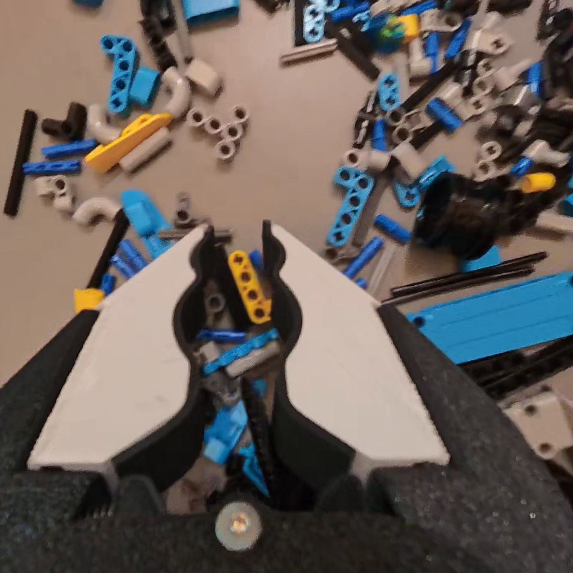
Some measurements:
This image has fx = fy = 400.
**Question:** Camera-to-point at (562, 323) range (centimeters)? Roughly is fine. Tell me briefly.
**Answer:** Its depth is about 18 centimeters.

**Question:** Camera-to-yellow holed beam @ (249, 285) range (centimeters)? Roughly is fine. Tell me briefly.
**Answer:** Its depth is about 17 centimeters.

**Question:** Camera-to-point at (11, 395) range (centimeters)? Roughly is fine. Tell me briefly.
**Answer:** Its depth is about 7 centimeters.

**Question:** Camera-to-point at (308, 238) range (centimeters)? Roughly is fine. Tell me briefly.
**Answer:** Its depth is about 17 centimeters.

**Question:** Camera-to-point at (317, 427) range (centimeters)? Roughly is fine. Tell me briefly.
**Answer:** Its depth is about 7 centimeters.

**Question:** Camera-to-point at (572, 18) range (centimeters)? Roughly is fine. Tell me briefly.
**Answer:** Its depth is about 17 centimeters.

